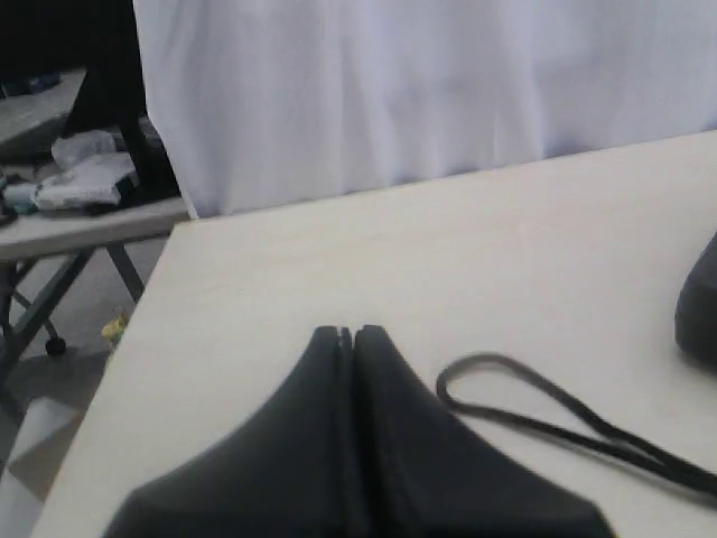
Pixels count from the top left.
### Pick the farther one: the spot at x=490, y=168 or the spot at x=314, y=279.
The spot at x=490, y=168.

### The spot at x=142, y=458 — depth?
385 millimetres.

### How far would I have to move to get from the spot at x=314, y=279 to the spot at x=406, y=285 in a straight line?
94 millimetres.

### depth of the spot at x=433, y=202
644 millimetres.

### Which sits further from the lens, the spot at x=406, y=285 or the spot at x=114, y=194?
The spot at x=114, y=194.

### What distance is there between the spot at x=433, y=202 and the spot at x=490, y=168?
105 millimetres.

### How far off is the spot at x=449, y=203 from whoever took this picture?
634 millimetres.

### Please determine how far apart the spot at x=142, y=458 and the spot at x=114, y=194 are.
500 millimetres.

